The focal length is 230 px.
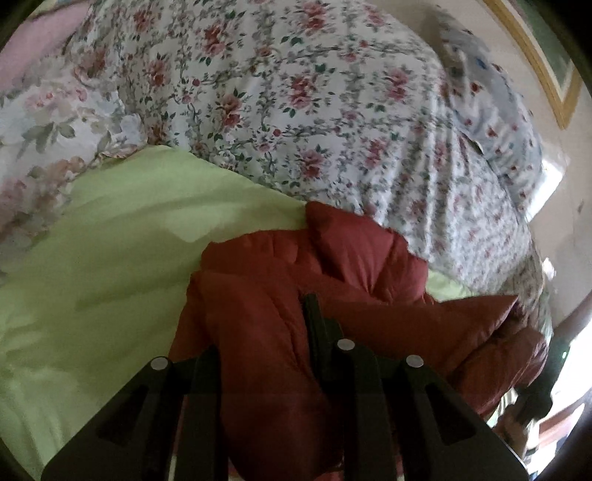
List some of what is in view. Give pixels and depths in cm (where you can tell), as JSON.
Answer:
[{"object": "light green sheet", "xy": [104, 266], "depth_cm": 19.9}, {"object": "dark red padded jacket", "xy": [281, 296]}]

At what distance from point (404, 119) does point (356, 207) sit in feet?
0.582

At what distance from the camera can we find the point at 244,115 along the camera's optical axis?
0.938 ft

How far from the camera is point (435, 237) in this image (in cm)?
42.3

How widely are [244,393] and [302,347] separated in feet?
0.101

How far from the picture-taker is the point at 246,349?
76 mm

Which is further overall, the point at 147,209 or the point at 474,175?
the point at 474,175

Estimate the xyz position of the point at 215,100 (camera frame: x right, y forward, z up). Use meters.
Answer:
(-0.100, 0.270, 0.203)

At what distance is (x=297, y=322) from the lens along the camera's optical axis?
0.094 m

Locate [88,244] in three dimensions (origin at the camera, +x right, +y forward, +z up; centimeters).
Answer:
(-23.7, 19.9, -0.2)

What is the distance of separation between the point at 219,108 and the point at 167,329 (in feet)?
0.967

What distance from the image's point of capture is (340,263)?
0.283 m

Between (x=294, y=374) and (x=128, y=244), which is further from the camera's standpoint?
(x=128, y=244)

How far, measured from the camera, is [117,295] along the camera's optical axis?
195 millimetres

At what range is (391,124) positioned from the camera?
0.276m

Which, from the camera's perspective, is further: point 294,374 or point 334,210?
point 334,210

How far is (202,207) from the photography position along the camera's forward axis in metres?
0.289

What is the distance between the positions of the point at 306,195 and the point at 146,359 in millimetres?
334
